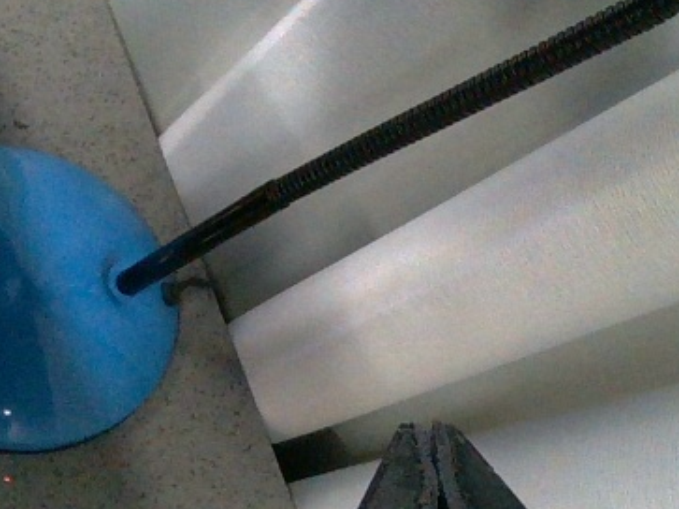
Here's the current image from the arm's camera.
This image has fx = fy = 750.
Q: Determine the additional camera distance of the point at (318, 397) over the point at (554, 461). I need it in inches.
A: about 3.5 in
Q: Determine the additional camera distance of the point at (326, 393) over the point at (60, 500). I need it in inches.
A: about 2.2 in
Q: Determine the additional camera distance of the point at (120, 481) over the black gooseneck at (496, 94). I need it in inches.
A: about 4.7 in
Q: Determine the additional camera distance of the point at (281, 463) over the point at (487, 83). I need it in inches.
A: about 7.9 in
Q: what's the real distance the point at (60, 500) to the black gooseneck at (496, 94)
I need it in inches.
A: about 9.5 in
